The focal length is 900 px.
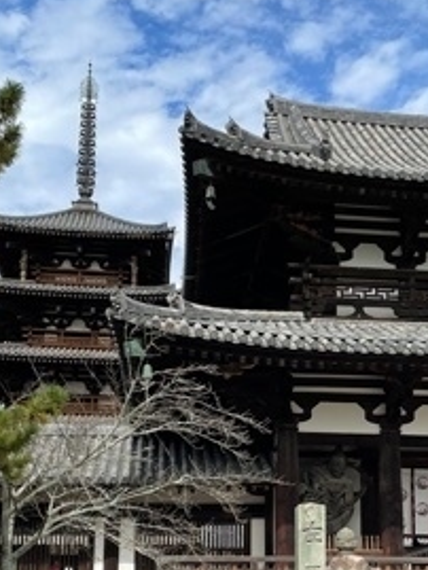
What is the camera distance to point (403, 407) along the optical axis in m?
15.9

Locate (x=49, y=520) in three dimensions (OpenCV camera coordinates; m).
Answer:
(-2.56, 3.65, 13.94)

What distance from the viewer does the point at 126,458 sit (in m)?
19.4

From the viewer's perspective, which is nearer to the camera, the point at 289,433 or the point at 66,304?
the point at 289,433

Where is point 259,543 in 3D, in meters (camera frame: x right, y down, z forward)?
(0.86, 5.05, 17.14)

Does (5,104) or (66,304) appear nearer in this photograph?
(5,104)

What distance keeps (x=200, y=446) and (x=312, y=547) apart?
1119 centimetres

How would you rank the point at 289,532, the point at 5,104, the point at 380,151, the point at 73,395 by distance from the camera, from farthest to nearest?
the point at 73,395 > the point at 380,151 > the point at 289,532 > the point at 5,104

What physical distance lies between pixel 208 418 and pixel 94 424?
237 inches

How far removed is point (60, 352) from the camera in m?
25.6

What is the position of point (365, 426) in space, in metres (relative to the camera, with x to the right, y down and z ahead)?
(2.78, 2.59, 16.21)

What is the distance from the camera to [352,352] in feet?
47.4

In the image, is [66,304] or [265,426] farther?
[66,304]

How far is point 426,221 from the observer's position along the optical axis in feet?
57.3

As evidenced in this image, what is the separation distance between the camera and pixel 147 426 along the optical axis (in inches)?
662

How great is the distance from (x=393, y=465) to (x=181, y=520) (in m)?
4.47

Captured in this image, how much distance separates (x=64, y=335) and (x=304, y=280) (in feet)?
40.5

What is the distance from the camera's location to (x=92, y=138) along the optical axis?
133ft

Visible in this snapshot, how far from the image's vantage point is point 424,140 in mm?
22499

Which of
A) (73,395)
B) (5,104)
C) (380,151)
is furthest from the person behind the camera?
(73,395)

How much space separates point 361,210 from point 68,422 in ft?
28.9

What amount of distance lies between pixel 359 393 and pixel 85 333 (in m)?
13.1

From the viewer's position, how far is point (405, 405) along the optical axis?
52.5 feet
